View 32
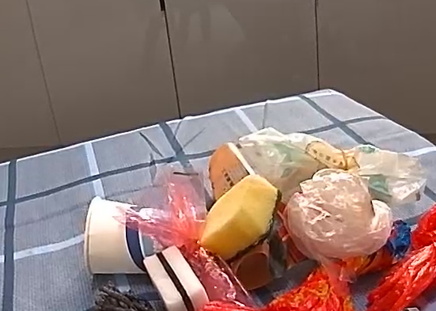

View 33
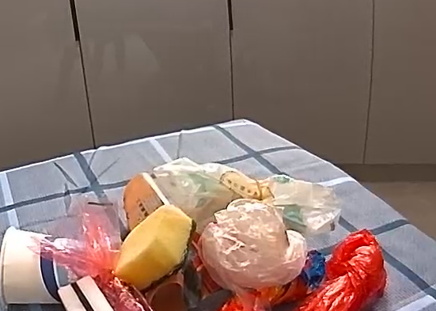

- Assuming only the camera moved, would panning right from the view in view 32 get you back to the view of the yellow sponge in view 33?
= yes
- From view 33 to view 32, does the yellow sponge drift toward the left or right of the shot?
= right
